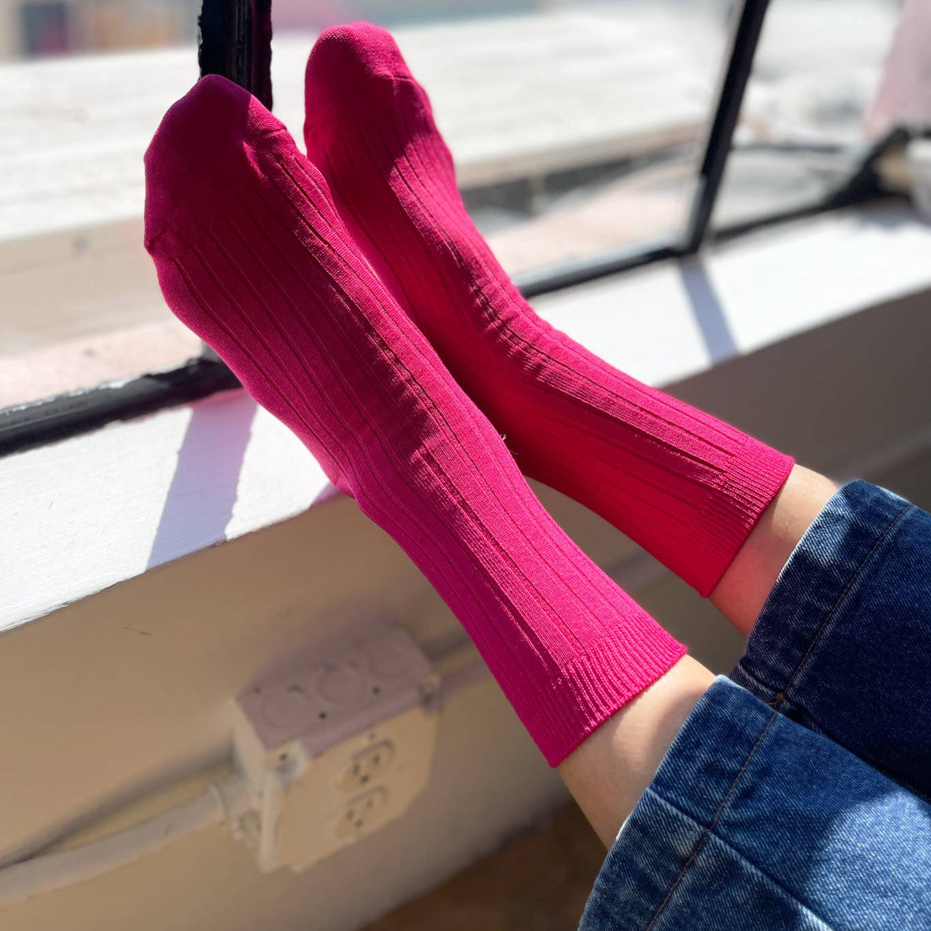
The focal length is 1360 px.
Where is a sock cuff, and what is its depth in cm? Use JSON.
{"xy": [593, 686], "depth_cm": 58.6}
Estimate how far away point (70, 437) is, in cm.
69.2
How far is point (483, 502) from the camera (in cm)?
63.7
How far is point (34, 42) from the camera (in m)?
0.93
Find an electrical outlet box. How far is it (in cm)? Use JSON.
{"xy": [334, 744], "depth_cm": 67.4}
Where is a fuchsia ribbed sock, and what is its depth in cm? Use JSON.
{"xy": [382, 412], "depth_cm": 65.9}
